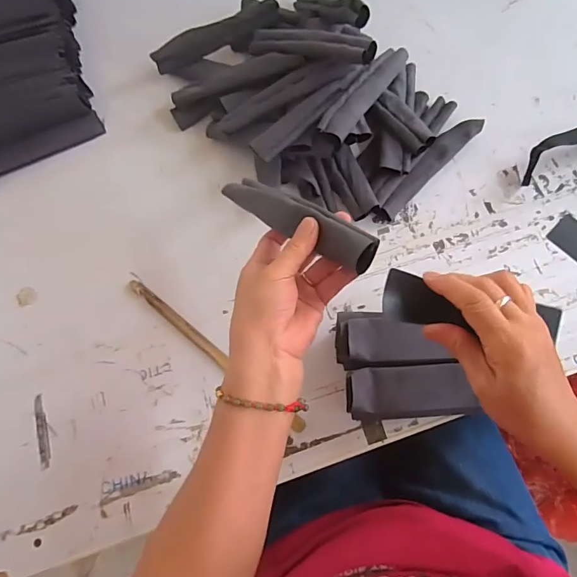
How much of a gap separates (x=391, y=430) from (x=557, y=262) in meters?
0.284

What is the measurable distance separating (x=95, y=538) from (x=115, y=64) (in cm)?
63.3

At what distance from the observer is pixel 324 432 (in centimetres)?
48.2

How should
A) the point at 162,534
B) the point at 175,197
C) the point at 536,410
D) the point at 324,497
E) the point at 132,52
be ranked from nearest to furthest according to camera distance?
the point at 536,410
the point at 162,534
the point at 324,497
the point at 175,197
the point at 132,52

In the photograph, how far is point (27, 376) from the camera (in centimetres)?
55.7

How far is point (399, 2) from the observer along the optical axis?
25.21 inches

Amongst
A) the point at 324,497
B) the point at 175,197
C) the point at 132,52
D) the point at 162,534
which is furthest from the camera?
the point at 132,52

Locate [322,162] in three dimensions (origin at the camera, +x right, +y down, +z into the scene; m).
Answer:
(0.049, -0.164, 0.568)

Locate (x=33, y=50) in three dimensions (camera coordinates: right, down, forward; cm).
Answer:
(-32.8, -31.6, 63.6)

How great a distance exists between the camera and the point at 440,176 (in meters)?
0.543

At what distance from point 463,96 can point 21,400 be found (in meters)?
0.667

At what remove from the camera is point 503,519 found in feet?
1.465

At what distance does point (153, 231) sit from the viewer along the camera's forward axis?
591 mm

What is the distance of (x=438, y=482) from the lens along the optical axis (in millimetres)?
500

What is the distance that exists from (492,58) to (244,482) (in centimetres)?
63.5

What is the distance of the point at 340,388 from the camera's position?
0.494 m

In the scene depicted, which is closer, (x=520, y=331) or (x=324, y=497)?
(x=520, y=331)

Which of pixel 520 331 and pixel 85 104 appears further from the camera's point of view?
pixel 85 104

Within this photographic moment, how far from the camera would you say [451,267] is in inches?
20.20

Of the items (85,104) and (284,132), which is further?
(85,104)

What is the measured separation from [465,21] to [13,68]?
24.54 inches

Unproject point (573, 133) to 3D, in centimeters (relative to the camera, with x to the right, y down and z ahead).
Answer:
(35.6, -19.4, 49.5)

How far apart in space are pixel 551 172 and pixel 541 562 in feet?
1.500
